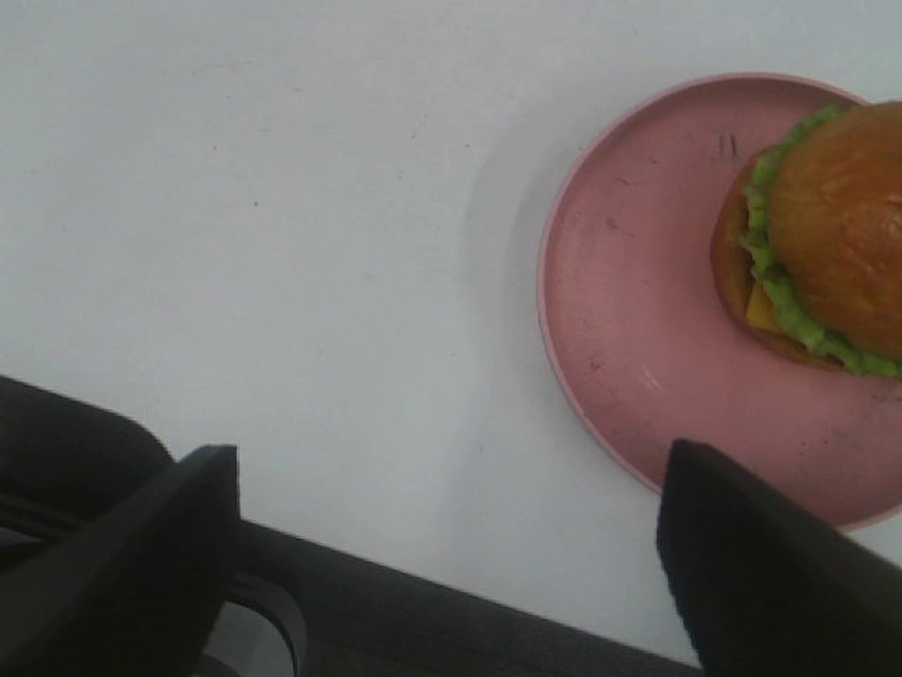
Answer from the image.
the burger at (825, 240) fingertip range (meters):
0.195
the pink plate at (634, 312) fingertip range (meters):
0.223
